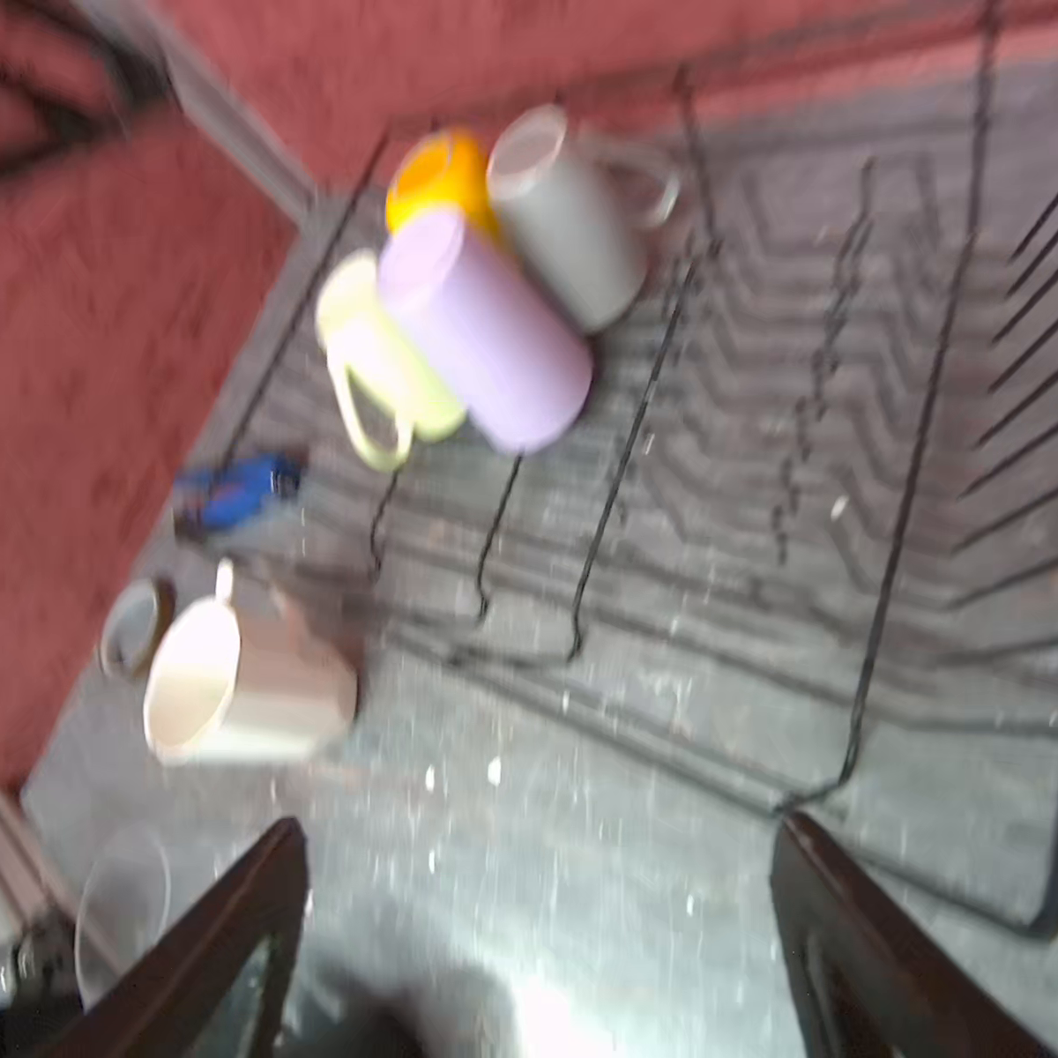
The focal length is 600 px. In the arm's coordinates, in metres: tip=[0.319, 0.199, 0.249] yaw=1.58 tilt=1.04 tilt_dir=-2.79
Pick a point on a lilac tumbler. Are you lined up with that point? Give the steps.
Lilac tumbler: pixel (497, 343)
Spot straight below the gripper: (776, 848)
Error right in the picture: about -0.083 m
Error up in the picture: about 0.233 m
Picture right, in the arm's axes = (cos(yaw), sin(yaw)) = (cos(1.58), sin(1.58)) = (-0.009, 1.000)
Picture up, in the arm's axes = (-sin(yaw), cos(yaw)) = (-1.000, -0.009)
Move = error right * picture right + error up * picture up = -0.083 * (-0.009, 1.000) + 0.233 * (-1.000, -0.009) = (-0.232, -0.085) m
New position = tip + move = (0.319, 0.199) + (-0.232, -0.085) = (0.087, 0.114) m
Distance to move = sqrt((-0.232)^2 + (-0.085)^2) = 0.247 m
Lined up (within 0.02 m)? 0.247 >= 0.02, so no
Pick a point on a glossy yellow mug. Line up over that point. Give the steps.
Glossy yellow mug: pixel (368, 350)
Spot straight below the gripper: (776, 848)
Error right in the picture: about -0.177 m
Error up in the picture: about 0.265 m
Picture right, in the arm's axes = (cos(yaw), sin(yaw)) = (cos(1.58), sin(1.58)) = (-0.009, 1.000)
Picture up, in the arm's axes = (-sin(yaw), cos(yaw)) = (-1.000, -0.009)
Move = error right * picture right + error up * picture up = -0.177 * (-0.009, 1.000) + 0.265 * (-1.000, -0.009) = (-0.263, -0.179) m
New position = tip + move = (0.319, 0.199) + (-0.263, -0.179) = (0.056, 0.020) m
Distance to move = sqrt((-0.263)^2 + (-0.179)^2) = 0.318 m
Lined up before moving (within 0.02 m)? 0.318 >= 0.02, so no
